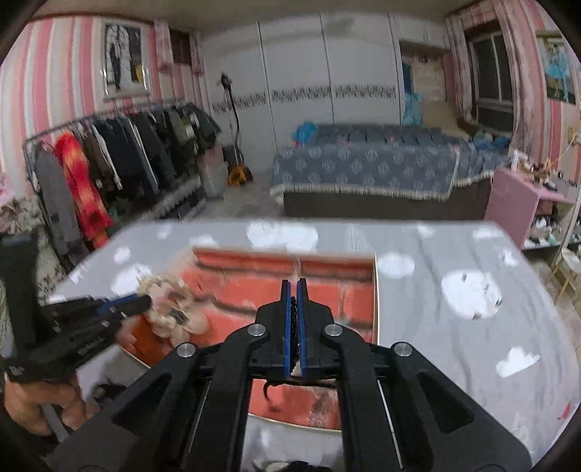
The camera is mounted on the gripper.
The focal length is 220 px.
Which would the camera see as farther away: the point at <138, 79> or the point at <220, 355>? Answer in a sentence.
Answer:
Out of the point at <138, 79> and the point at <220, 355>, the one further from the camera is the point at <138, 79>.
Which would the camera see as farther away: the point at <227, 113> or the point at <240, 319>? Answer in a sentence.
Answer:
Out of the point at <227, 113> and the point at <240, 319>, the one further from the camera is the point at <227, 113>.
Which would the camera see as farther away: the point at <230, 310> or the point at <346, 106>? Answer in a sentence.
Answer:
Out of the point at <230, 310> and the point at <346, 106>, the one further from the camera is the point at <346, 106>.
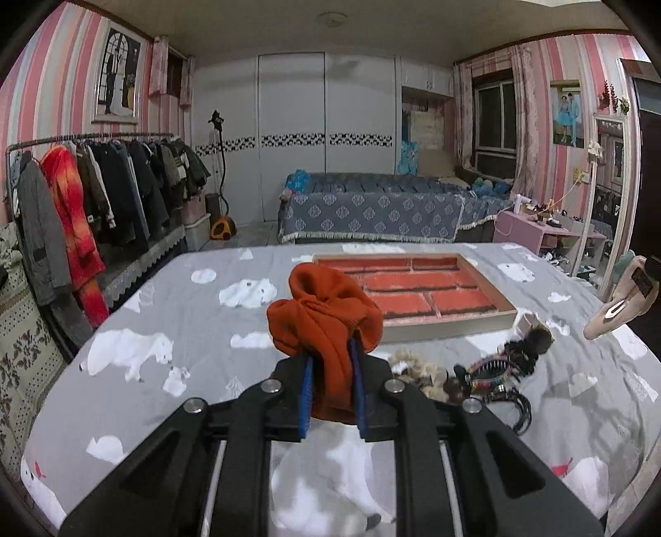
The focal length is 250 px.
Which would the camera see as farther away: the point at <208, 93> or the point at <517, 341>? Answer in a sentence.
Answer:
Out of the point at <208, 93> and the point at <517, 341>, the one further from the camera is the point at <208, 93>.
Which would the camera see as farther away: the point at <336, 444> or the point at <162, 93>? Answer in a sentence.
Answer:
Out of the point at <336, 444> and the point at <162, 93>, the one further from the camera is the point at <162, 93>.
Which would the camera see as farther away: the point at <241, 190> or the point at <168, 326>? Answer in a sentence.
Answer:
Out of the point at <241, 190> and the point at <168, 326>, the one further from the camera is the point at <241, 190>.
